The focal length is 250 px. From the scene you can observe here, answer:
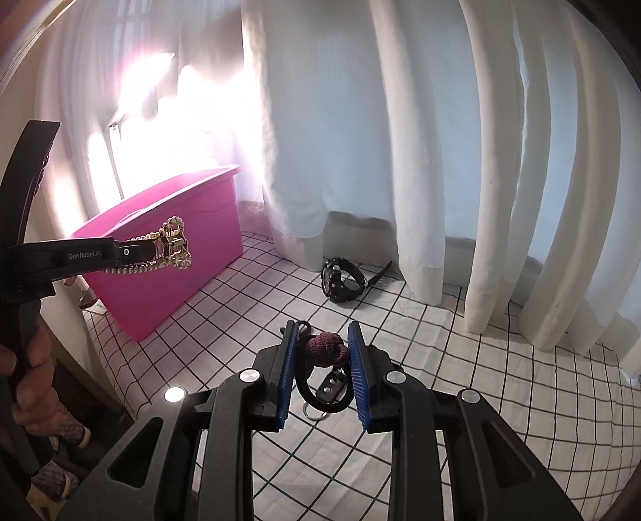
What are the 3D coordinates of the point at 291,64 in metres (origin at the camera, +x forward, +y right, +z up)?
(0.252, -0.044, 0.294)

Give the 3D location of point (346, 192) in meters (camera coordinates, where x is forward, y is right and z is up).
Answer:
(0.406, 0.042, 0.139)

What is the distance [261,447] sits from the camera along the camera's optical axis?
0.663 ft

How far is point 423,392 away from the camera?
0.218ft

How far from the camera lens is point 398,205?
30.7 centimetres

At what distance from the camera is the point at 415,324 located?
321mm

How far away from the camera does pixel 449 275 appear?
376 mm

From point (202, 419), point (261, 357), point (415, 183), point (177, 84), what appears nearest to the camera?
point (202, 419)

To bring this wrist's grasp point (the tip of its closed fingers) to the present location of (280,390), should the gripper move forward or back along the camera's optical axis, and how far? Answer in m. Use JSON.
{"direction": "back", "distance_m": 0.057}

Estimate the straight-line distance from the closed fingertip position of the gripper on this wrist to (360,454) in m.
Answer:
0.156

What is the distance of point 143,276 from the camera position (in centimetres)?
29.8

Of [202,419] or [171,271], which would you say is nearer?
[202,419]

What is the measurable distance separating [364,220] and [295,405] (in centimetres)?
30.9

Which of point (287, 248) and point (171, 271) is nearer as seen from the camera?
point (171, 271)

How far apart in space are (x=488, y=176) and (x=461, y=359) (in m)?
0.218

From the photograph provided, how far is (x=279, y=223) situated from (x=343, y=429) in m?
0.334

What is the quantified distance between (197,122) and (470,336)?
2.050ft

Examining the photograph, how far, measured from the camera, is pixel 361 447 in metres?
0.196

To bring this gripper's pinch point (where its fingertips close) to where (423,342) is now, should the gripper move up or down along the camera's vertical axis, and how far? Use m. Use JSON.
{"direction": "down", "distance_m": 0.053}

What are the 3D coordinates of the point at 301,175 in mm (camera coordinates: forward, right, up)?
(353, -31, 148)

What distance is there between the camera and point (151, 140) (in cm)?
51.6

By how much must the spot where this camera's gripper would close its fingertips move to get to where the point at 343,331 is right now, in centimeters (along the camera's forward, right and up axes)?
(19.6, 2.7, -4.1)

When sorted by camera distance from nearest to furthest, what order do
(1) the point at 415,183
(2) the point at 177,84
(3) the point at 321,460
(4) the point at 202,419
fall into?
(4) the point at 202,419 < (3) the point at 321,460 < (1) the point at 415,183 < (2) the point at 177,84

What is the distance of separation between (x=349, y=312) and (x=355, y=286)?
0.060 metres

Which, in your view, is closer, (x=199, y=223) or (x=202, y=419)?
(x=202, y=419)

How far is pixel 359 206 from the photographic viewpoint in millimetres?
407

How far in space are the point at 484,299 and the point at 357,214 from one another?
0.251 metres
